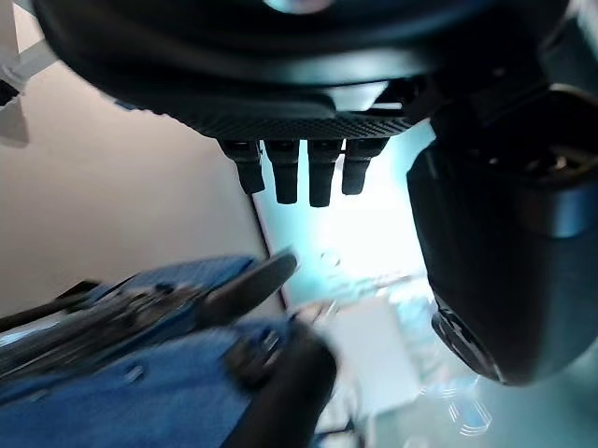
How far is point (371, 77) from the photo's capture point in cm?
5.3

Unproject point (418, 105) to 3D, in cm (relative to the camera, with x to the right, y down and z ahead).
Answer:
(2.3, -2.8, 6.1)

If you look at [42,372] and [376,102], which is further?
[42,372]

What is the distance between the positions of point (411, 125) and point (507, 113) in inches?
0.88

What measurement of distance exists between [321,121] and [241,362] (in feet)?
0.428

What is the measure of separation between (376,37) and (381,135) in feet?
0.123

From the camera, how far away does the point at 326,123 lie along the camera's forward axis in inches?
2.87

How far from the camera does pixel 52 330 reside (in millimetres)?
288

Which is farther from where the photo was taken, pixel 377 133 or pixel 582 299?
pixel 377 133

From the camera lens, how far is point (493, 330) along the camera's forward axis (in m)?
0.064

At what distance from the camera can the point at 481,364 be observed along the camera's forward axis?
0.072 meters

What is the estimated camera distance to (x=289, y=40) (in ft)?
0.150

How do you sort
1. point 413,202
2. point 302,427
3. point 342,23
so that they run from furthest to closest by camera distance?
1. point 302,427
2. point 413,202
3. point 342,23

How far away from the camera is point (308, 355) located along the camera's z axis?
131mm

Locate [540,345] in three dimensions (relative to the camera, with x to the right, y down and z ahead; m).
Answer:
(0.046, 0.023, 0.057)

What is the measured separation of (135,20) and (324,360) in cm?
13.1

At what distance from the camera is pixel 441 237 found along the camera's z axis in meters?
0.063

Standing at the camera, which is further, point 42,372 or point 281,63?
point 42,372

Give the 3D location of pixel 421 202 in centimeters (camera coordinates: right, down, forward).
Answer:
(2.5, -0.7, 6.5)

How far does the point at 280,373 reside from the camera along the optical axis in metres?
0.121

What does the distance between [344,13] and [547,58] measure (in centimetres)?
3.5

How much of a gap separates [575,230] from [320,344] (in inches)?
4.50

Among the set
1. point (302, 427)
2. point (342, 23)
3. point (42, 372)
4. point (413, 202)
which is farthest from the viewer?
point (42, 372)
